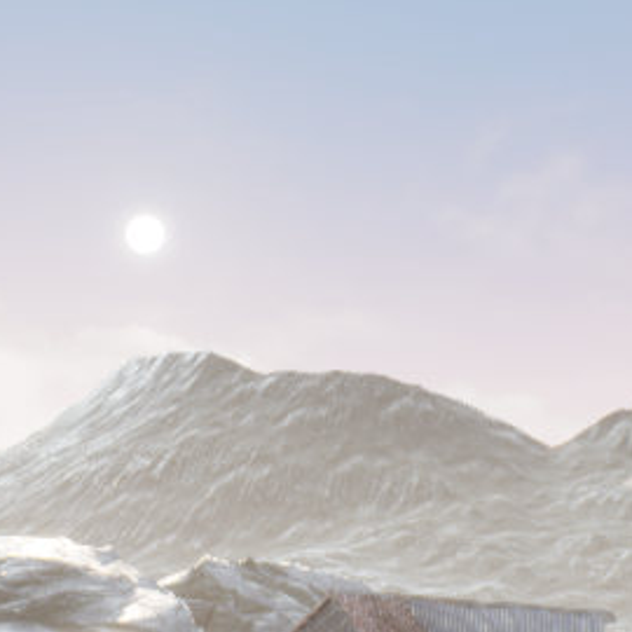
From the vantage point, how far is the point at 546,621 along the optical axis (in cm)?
2964

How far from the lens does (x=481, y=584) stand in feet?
274

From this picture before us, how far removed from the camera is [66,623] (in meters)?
34.1

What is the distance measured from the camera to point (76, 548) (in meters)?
40.9

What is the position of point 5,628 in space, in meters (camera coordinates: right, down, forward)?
(-13.58, 13.50, 31.82)

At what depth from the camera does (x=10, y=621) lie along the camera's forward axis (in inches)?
1288

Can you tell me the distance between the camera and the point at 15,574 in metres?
35.1

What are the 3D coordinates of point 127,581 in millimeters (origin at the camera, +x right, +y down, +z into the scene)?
(-10260, 14034, 39493)

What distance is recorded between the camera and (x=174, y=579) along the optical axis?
4684cm

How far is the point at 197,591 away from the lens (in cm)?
4510

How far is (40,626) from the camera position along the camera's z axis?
33.1m
